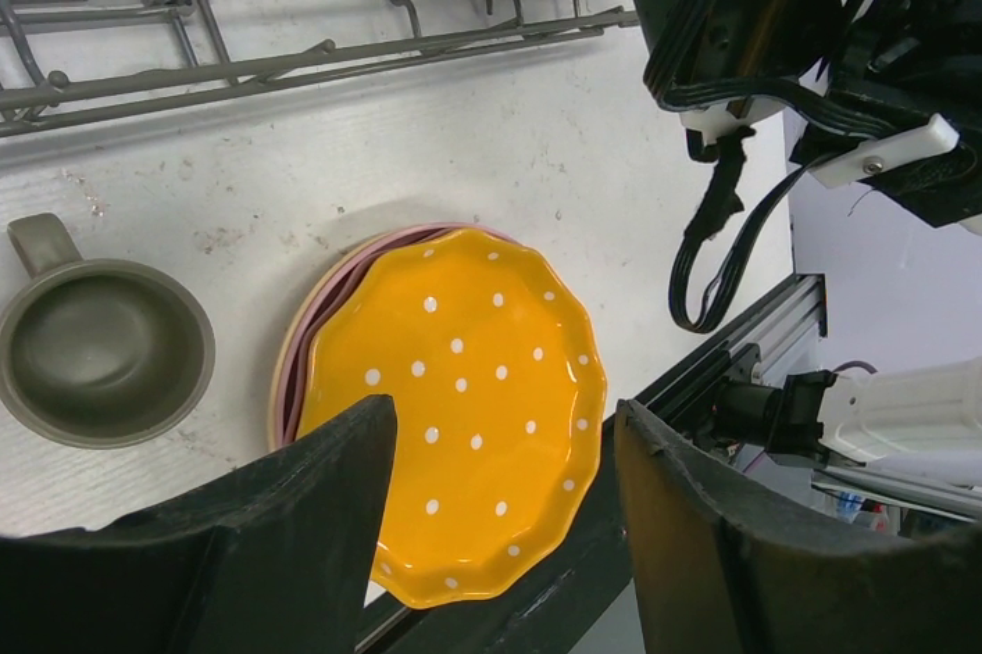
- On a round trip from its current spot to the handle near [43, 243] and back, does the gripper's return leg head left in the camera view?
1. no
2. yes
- 1
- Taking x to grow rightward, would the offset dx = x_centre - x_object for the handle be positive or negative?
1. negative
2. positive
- 2
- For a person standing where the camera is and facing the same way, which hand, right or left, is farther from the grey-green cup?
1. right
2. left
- 1
